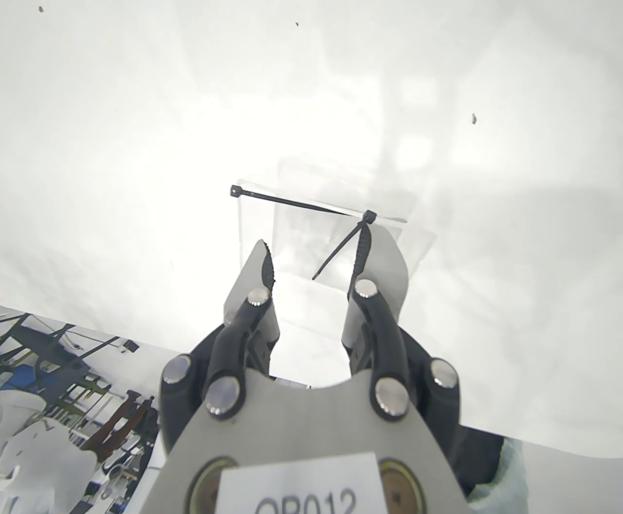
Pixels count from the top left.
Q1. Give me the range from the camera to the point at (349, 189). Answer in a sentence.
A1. The depth is 13.4 cm.

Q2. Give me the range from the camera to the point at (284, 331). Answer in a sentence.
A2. The depth is 22.9 cm.

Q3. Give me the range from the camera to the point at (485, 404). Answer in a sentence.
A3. The depth is 20.7 cm.

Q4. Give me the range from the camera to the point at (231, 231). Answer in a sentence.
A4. The depth is 17.5 cm.

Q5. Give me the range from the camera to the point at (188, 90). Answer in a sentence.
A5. The depth is 12.6 cm.

